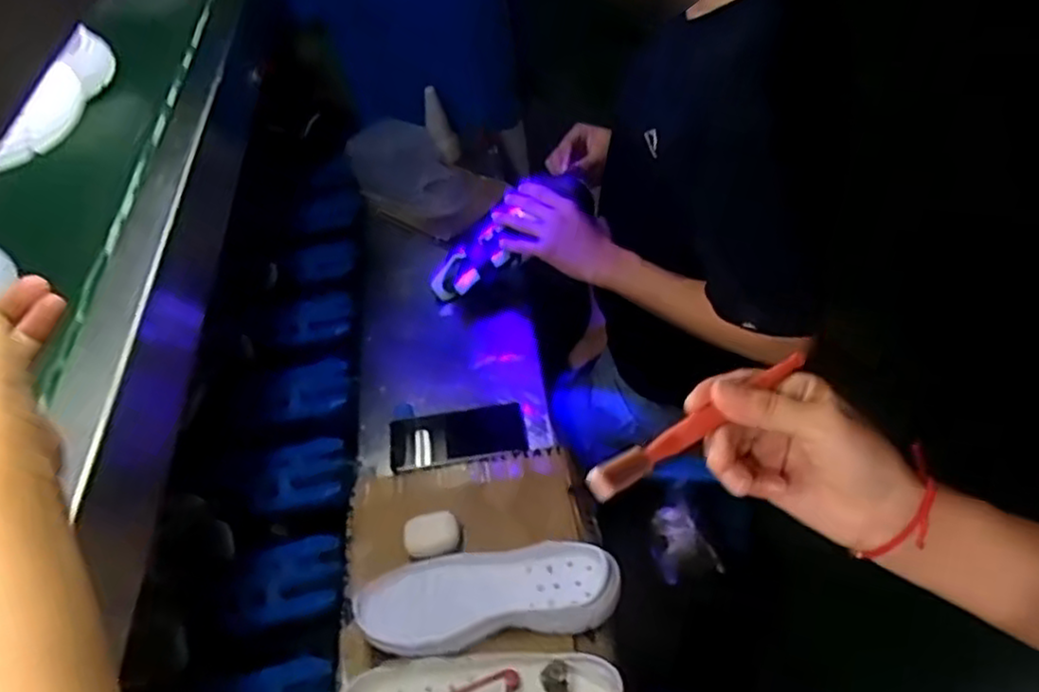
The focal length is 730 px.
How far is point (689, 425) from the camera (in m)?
0.339
